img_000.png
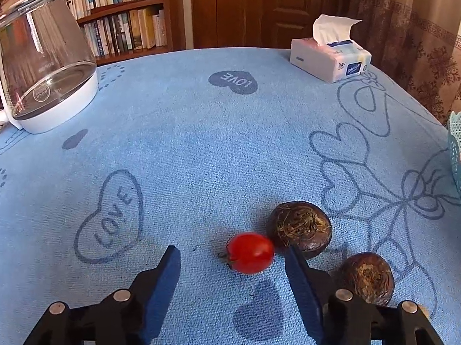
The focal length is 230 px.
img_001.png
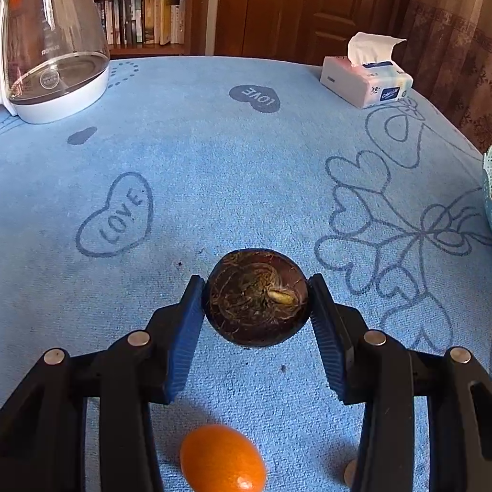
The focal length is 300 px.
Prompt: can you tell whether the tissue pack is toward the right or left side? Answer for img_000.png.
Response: Right.

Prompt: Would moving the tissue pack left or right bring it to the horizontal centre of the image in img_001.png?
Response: Left.

